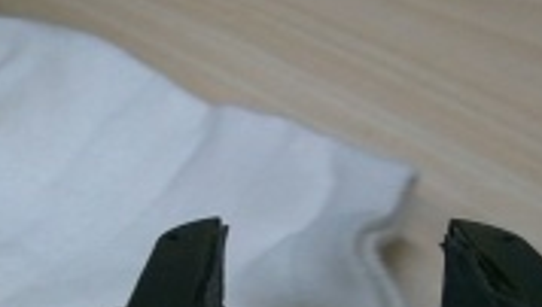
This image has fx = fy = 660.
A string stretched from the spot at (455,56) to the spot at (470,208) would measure 52 millimetres.
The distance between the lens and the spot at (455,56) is 190 millimetres.
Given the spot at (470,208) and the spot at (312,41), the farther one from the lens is the spot at (312,41).
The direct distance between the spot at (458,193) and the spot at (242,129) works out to 57 millimetres.
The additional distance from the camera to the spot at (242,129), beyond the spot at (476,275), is 99 millimetres.
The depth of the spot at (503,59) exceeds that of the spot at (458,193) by 26 millimetres.
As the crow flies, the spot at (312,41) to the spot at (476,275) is 134 millimetres.
